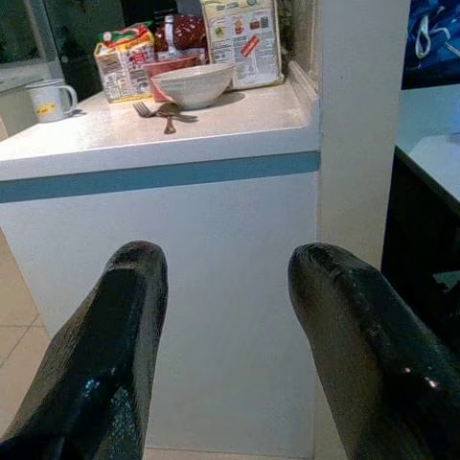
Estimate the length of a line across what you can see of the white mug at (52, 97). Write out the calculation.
Actual size: about 8.2 cm
Edge pixels: (47, 80), (60, 119)
Size in the image = sqrt((60 - 47)^2 + (119 - 80)^2) = 41 px
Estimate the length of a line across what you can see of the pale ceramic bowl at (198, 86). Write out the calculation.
Actual size: about 12.3 cm
Edge pixels: (162, 93), (230, 81)
Size in the image = sqrt((230 - 162)^2 + (93 - 81)^2) = 69 px
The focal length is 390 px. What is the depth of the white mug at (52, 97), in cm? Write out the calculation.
Depth = focal length * actual size / size in the image = 390 * 8.2 / 41 = 78.0 cm
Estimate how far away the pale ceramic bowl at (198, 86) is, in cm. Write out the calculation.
Depth = focal length * actual size / size in the image = 390 * 12.3 / 69 = 69.5 cm
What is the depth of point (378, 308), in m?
0.066
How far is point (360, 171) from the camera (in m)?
0.513
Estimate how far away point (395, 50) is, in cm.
43.2
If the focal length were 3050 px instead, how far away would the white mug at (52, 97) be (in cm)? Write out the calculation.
Depth = focal length * actual size / size in the image = 3050 * 8.2 / 41 = 610.0 cm
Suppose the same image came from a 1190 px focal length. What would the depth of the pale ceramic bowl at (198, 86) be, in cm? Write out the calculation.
Depth = focal length * actual size / size in the image = 1190 * 12.3 / 69 = 212.1 cm
